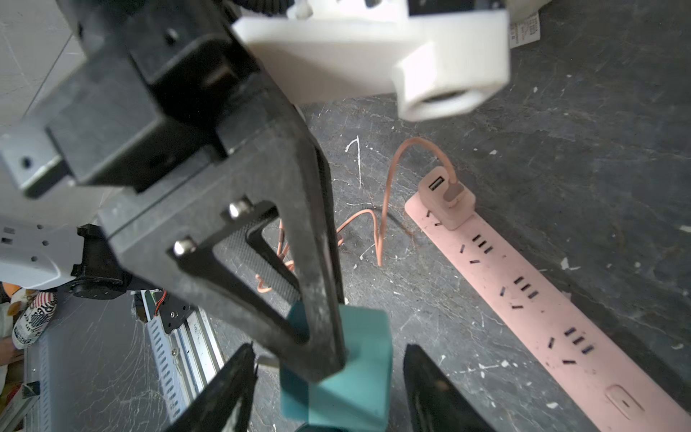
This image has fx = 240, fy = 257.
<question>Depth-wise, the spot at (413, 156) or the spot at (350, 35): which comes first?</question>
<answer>the spot at (350, 35)</answer>
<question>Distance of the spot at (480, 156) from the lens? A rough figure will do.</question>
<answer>approx. 25 centimeters</answer>
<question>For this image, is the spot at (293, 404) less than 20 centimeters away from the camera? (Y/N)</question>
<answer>Y</answer>
